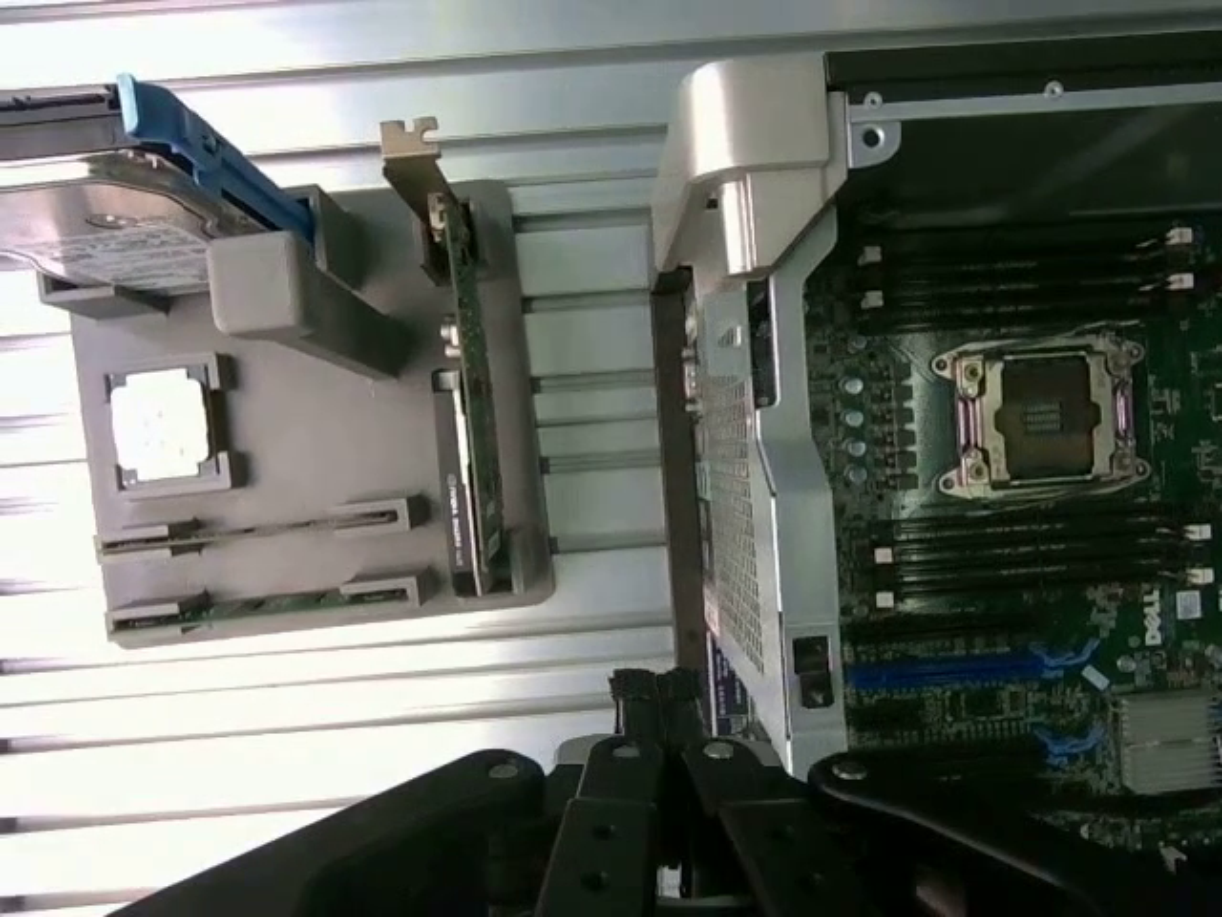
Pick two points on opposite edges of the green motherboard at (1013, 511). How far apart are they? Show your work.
Real size ≈ 26.7 cm
Edge pixels: (1013, 228), (1013, 789)
Size in pixels = 789 − 228 = 561 px
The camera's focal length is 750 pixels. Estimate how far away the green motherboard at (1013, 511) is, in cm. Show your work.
Distance from the camera = focal length × real size ÷ size in pixels = 750 × 26.7 ÷ 561 = 35.7 cm
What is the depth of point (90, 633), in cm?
37.3
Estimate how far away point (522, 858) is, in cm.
9.8
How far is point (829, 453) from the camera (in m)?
0.353
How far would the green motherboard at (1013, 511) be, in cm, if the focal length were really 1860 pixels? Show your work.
Distance from the camera = focal length × real size ÷ size in pixels = 1860 × 26.7 ÷ 561 = 88.5 cm
